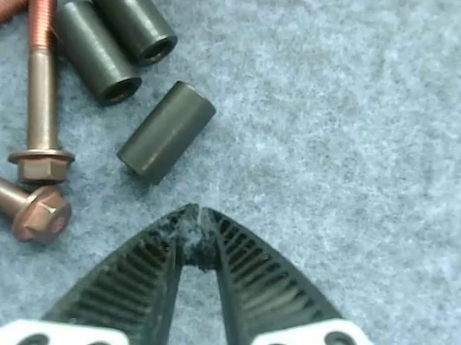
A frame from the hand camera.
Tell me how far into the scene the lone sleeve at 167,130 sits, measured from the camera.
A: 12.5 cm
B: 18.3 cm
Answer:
A
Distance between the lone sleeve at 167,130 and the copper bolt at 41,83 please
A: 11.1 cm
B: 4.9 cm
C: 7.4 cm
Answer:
B
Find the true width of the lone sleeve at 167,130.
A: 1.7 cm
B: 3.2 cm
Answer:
A
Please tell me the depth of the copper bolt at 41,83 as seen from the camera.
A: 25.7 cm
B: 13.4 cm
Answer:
B
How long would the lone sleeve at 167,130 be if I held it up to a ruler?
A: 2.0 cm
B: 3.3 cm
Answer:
B
